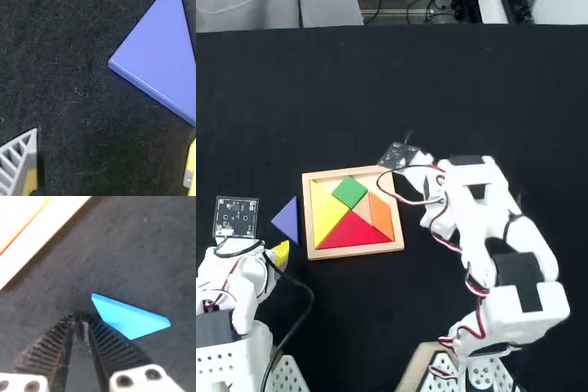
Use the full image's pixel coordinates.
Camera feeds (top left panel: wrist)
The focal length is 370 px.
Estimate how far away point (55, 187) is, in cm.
14.7
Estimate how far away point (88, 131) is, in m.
0.151
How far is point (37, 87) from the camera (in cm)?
16.0
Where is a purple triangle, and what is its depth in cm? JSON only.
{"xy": [164, 60], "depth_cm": 15.1}
